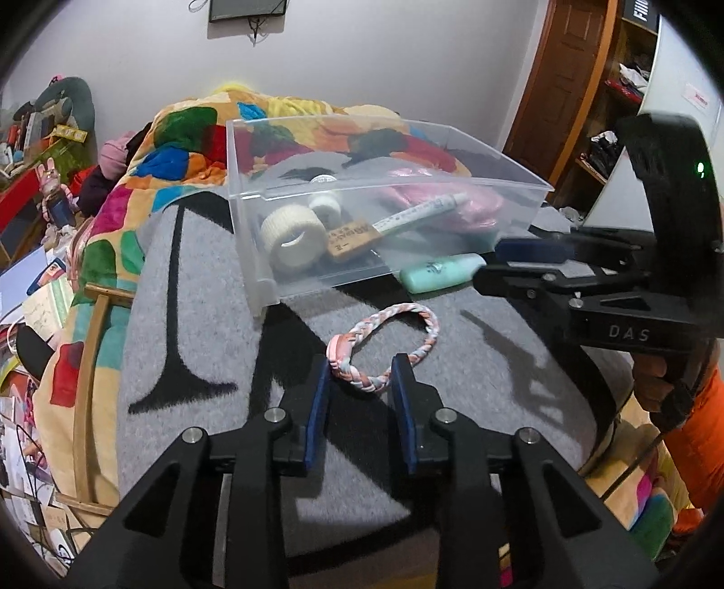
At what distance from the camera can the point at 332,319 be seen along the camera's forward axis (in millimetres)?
159

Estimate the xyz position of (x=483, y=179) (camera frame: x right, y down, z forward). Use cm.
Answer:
(7.9, -7.4, 15.8)

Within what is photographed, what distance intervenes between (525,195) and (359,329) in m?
0.170

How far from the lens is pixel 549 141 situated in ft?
4.957

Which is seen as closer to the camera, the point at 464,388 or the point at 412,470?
the point at 412,470

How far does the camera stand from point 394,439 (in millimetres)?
115

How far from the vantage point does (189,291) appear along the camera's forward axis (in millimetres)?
155

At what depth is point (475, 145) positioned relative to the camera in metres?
0.260

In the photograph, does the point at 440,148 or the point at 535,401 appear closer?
the point at 535,401

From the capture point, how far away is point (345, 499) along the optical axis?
0.093 m

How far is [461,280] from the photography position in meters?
0.182

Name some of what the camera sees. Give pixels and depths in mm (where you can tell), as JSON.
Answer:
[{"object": "mint-green bottle", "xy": [441, 271], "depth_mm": 176}, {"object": "wooden door", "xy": [561, 81]}, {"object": "multicoloured quilt", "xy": [190, 131], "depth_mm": 462}, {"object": "clear plastic bin", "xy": [253, 236]}, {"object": "grey blanket", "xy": [190, 281], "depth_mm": 161}, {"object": "white tube", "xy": [420, 209], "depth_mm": 152}]

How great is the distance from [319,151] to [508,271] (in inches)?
8.23

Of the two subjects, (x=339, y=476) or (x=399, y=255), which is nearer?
(x=339, y=476)

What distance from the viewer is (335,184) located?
11.7 centimetres

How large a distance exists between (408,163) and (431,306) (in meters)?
0.207

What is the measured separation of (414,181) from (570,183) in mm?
1604

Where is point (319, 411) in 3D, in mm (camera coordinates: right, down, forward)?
(-14, 40, 86)
